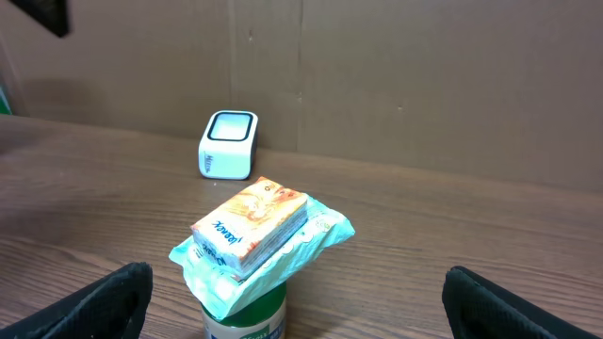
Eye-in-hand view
Operator: Which of the white barcode scanner or the snack packet at pixel (224, 292) would a ball rolled straight from the camera at constant speed take longer to hit, if aimed at each in turn?
Robot: the white barcode scanner
Operator: Scanning upward from the bottom edge of the image, which of the white barcode scanner or the snack packet at pixel (224, 292) do you hit first?
Robot: the snack packet
Operator: To focus on the snack packet at pixel (224, 292) instead of the white barcode scanner, should a photographer set the lens nearer or farther?
Robot: nearer
